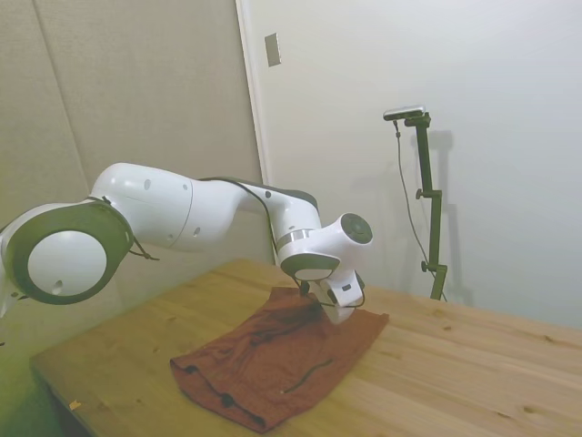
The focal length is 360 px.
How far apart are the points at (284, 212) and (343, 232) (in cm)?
12.3
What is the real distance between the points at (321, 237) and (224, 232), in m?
0.199
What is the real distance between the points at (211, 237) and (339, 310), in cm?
36.5
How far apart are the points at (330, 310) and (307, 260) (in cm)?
21.3
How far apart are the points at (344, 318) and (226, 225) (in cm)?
38.9
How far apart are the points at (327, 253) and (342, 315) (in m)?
0.185
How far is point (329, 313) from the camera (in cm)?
79.7
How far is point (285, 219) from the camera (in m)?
0.676
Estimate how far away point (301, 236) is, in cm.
64.9
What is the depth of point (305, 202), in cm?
70.0
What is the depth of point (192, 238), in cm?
48.5
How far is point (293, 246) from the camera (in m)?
0.642
